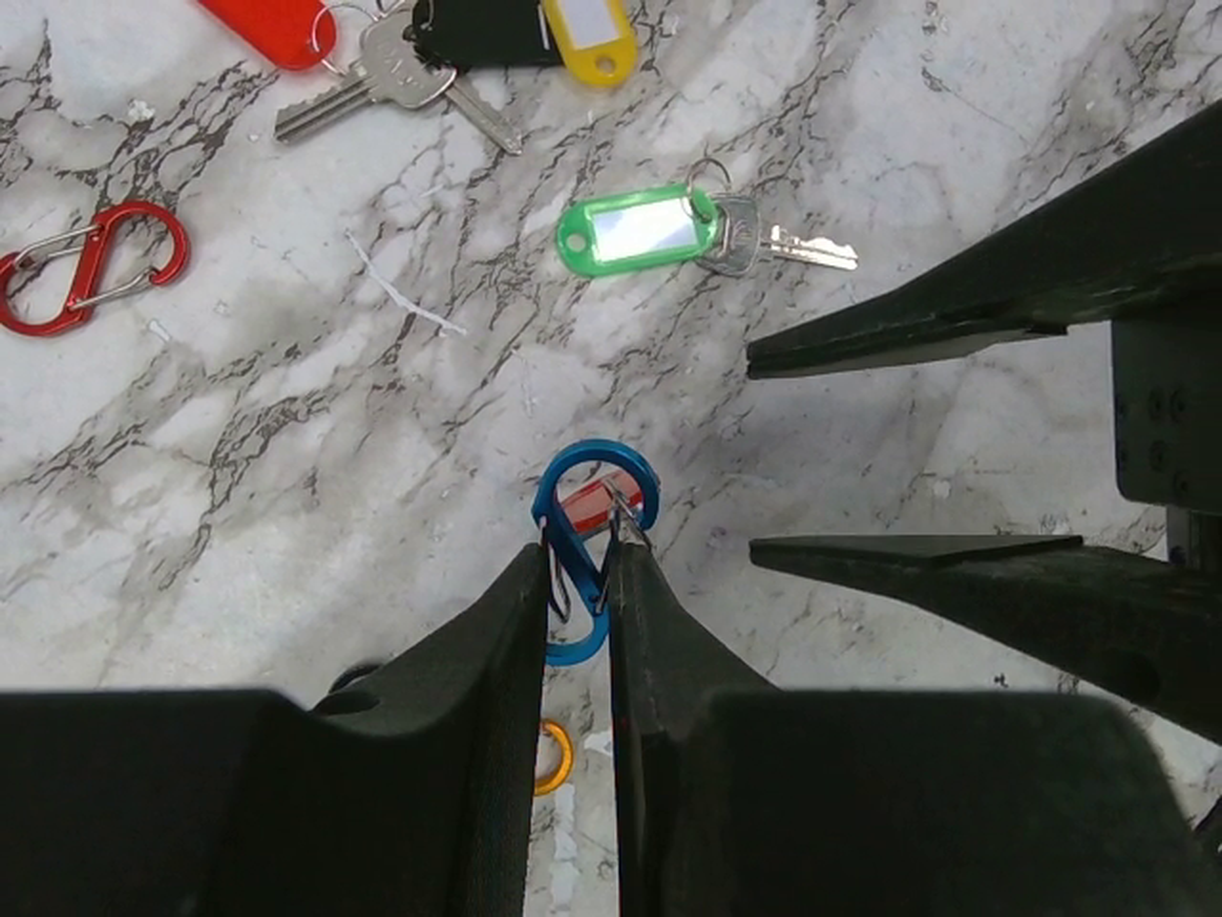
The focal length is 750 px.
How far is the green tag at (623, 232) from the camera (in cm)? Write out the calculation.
True size ≈ 4.9 cm
Edges: (557, 245), (719, 215)
Size in the image = √((719 − 557)² + (245 − 215)²) = 165 px
Distance from the camera = focal length × true size / size in the image = 750 × 4.9 / 165 = 22.3 cm
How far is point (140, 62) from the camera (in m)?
0.200
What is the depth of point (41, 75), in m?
0.196
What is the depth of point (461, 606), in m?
0.213
